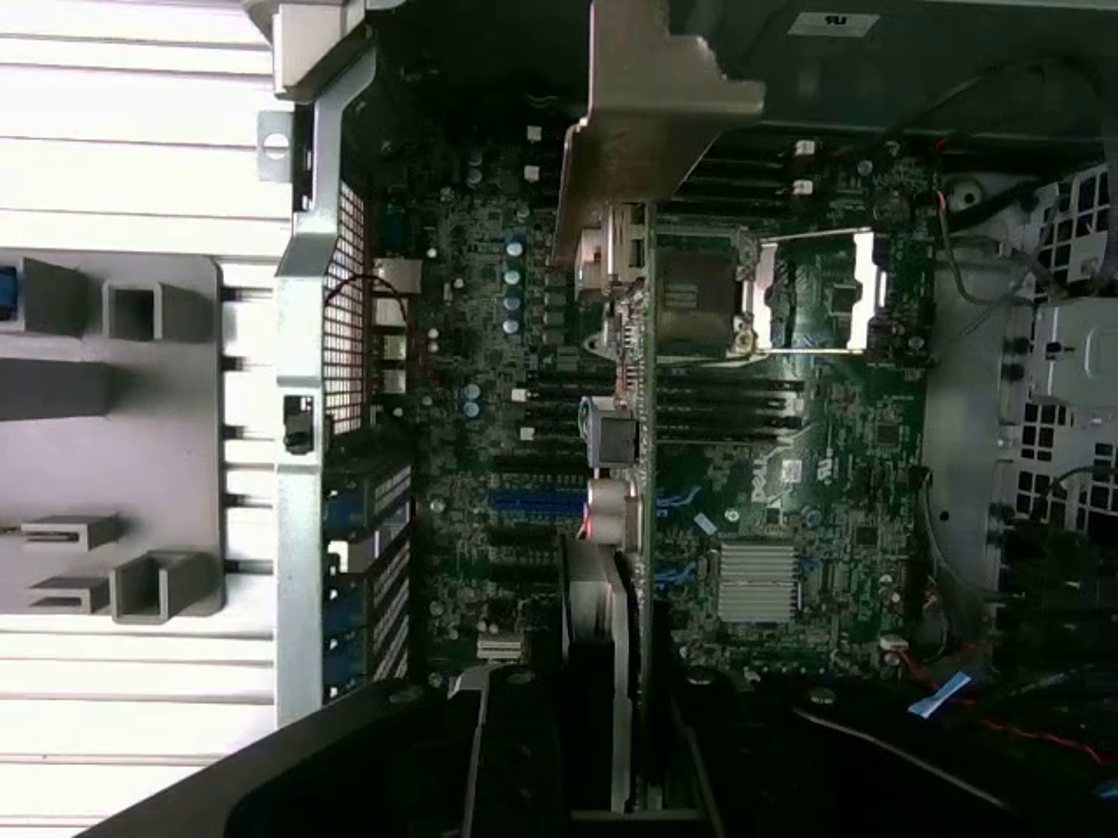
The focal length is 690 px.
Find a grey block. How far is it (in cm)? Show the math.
Location: (158, 585)
Endpoints: (110, 587), (222, 587)
Span in the image = 222 − 110 = 112 px
True span ≈ 5.8 cm
Distance = focal length × true span / span in the image = 690 × 5.8 / 112 = 35.7 cm
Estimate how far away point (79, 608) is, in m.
0.37
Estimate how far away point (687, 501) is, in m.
0.37
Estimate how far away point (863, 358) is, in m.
0.38
